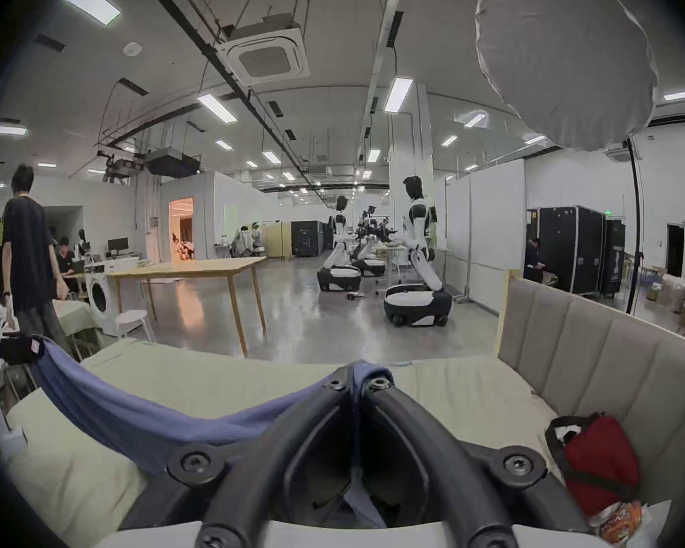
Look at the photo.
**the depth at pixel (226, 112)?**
333.4 cm.

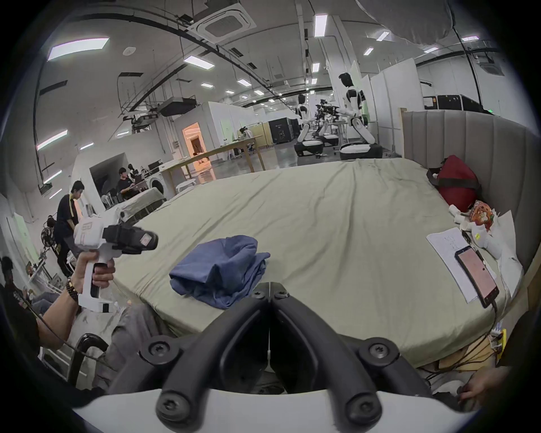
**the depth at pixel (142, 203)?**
169.2 cm.

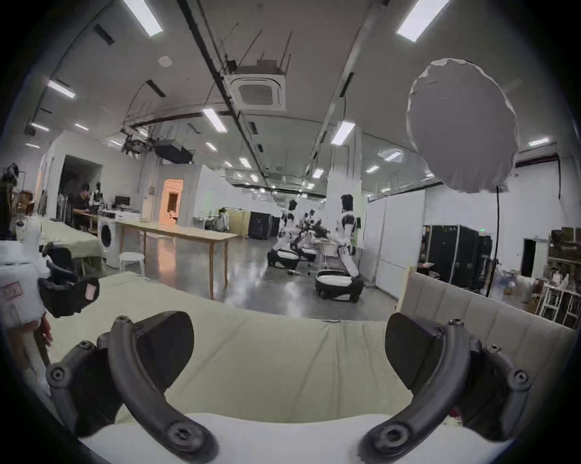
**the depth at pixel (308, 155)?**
846.3 cm.

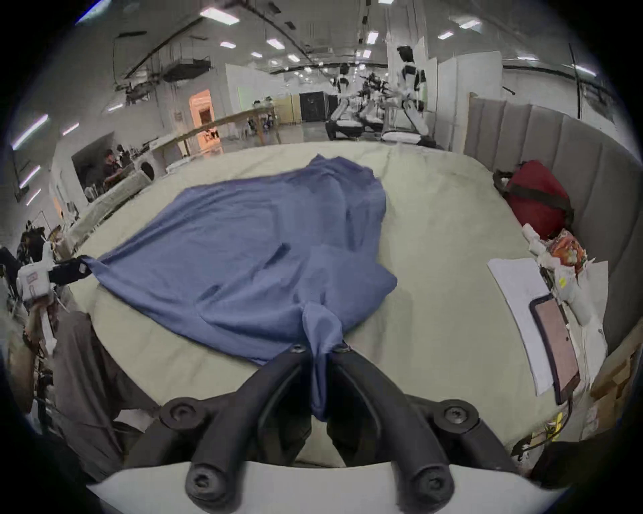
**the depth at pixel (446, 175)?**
47.9 cm.

